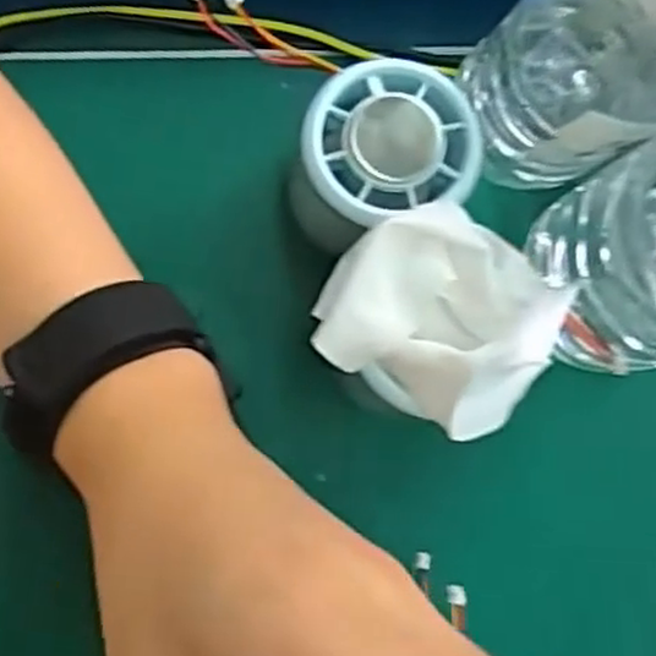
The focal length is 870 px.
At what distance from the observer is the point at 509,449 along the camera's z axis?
346mm

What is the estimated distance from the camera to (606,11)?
0.991ft

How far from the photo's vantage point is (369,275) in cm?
25.8

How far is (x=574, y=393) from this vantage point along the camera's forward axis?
33.5 cm

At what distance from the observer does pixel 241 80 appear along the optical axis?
0.34 meters

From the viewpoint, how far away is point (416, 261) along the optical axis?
26.0 centimetres

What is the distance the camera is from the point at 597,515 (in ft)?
1.13

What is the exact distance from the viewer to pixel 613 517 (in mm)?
342

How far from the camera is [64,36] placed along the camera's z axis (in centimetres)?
32.5
